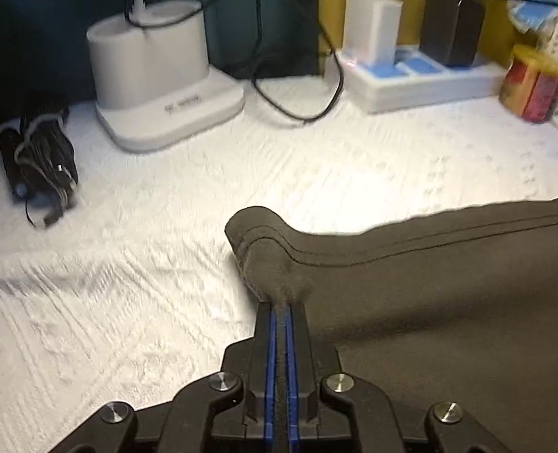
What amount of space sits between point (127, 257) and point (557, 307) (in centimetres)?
21.5

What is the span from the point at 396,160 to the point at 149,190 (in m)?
0.151

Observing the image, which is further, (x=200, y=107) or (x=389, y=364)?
(x=200, y=107)

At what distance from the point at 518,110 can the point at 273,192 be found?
0.824ft

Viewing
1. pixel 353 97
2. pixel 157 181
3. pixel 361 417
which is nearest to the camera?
pixel 361 417

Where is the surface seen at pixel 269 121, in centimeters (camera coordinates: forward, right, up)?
(23.0, -0.7, 7.2)

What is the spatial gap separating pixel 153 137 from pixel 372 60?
16.8 cm

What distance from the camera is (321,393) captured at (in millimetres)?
78

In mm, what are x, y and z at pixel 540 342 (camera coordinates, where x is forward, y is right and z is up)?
(120, 120, -54)

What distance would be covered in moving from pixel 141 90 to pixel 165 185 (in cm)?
8.3

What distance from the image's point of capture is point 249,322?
0.452 feet

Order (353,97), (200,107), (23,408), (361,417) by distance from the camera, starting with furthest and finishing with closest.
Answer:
(353,97) → (200,107) → (23,408) → (361,417)

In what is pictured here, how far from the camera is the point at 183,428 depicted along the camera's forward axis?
6.1 centimetres

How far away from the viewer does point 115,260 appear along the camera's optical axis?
15.0 cm

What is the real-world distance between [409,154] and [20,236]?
0.245 m

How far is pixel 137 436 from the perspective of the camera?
0.063 m

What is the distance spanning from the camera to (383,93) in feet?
0.757

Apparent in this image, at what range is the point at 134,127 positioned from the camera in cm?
20.8

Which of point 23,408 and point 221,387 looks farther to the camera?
point 23,408

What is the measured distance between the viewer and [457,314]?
127mm

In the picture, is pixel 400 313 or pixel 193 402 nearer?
pixel 193 402

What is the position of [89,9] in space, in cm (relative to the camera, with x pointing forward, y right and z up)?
(18.7, -13.7, 15.7)

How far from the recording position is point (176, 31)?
0.659 ft
